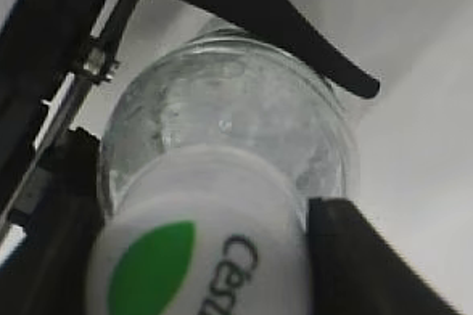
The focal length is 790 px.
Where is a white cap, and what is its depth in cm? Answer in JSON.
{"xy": [197, 301], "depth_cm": 10.1}
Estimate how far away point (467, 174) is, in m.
0.286
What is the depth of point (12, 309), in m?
0.086
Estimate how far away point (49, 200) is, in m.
0.226
